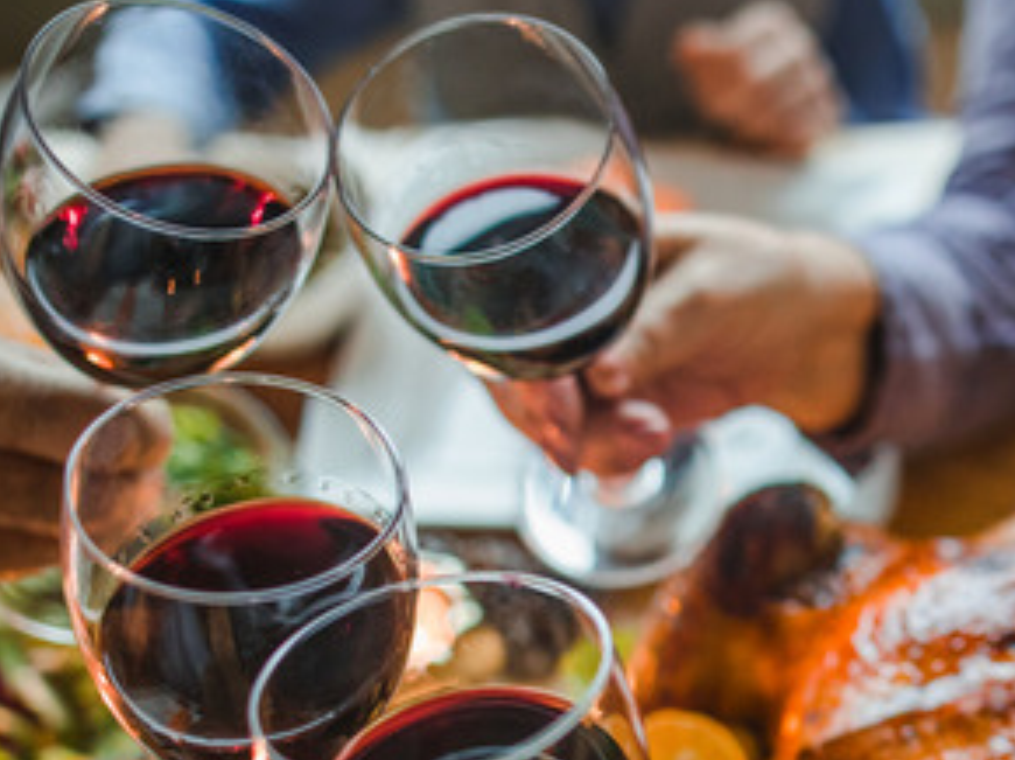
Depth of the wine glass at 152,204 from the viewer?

56.8 centimeters

